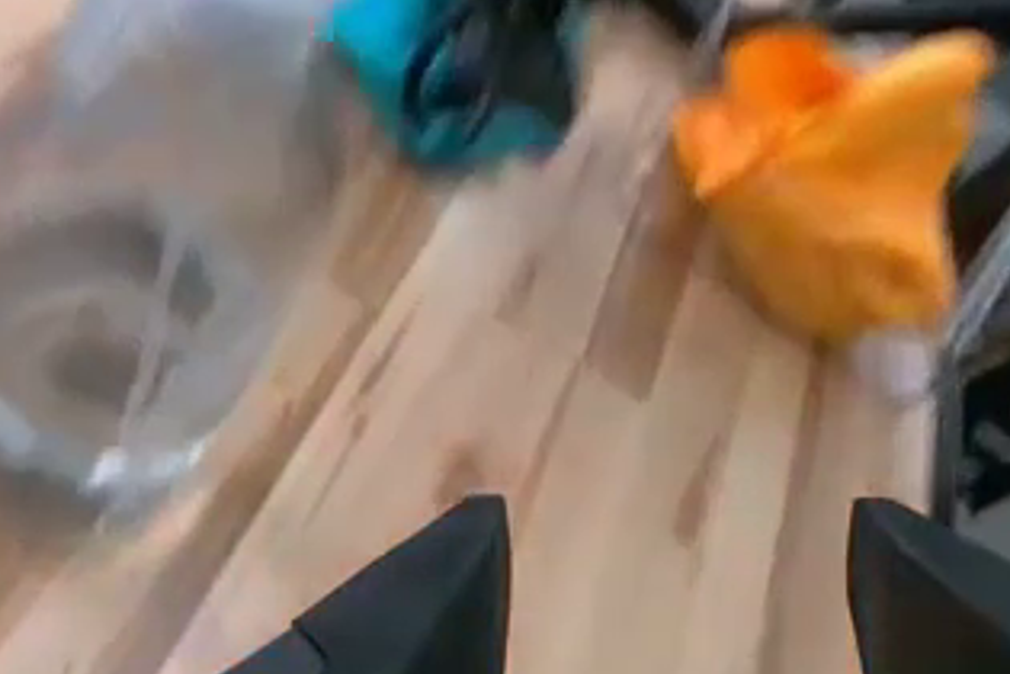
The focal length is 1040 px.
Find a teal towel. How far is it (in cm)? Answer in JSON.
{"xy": [379, 20], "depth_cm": 50.0}
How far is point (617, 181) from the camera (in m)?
0.588
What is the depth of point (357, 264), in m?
0.461
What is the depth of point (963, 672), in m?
0.081
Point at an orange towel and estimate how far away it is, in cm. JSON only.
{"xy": [822, 149], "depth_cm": 55.8}
